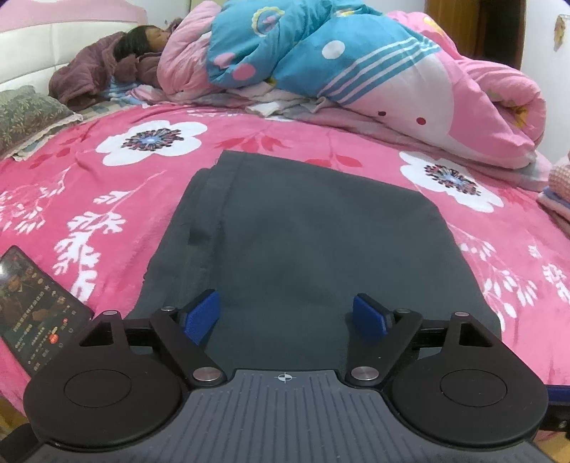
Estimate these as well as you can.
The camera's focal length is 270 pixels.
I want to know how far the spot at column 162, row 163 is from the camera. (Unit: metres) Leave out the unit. 0.357
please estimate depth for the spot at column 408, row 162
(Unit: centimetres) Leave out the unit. 47.2
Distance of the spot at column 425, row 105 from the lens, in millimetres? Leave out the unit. 444
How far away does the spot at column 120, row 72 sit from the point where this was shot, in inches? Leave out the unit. 26.7
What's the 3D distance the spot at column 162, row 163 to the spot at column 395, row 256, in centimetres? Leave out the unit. 33.8
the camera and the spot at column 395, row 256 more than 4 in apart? Yes.
